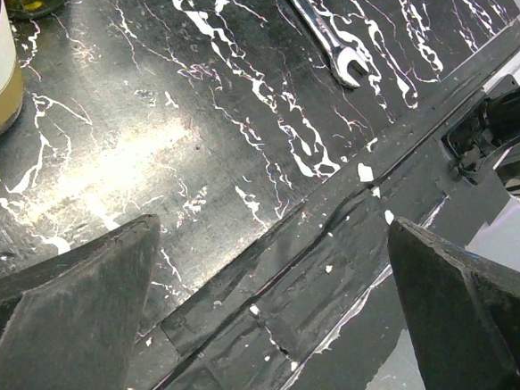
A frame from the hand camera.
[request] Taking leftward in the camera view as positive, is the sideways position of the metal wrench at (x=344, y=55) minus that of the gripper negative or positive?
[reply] negative
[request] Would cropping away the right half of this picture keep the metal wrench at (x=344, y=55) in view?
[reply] no
